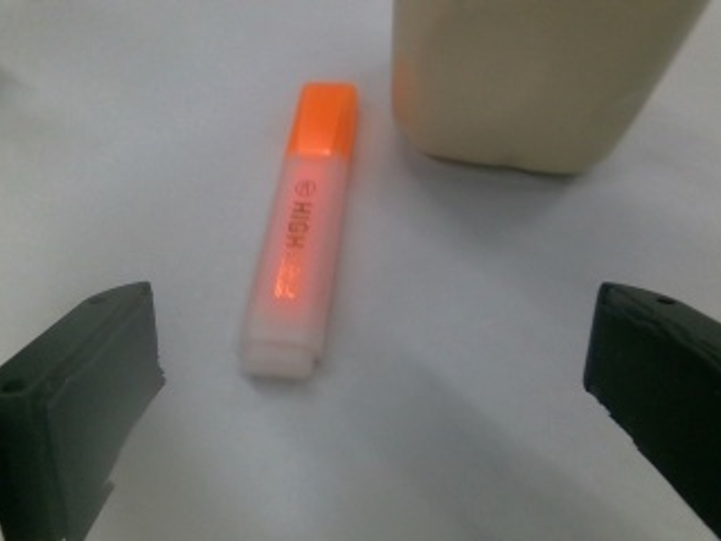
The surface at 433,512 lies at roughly 130 mm from the camera.
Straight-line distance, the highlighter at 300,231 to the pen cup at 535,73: 83 mm.
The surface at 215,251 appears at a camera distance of 172 mm.
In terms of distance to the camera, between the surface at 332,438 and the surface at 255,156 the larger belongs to the surface at 255,156.
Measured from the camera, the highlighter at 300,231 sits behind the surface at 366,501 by 27 mm.
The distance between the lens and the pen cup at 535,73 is 141 mm.
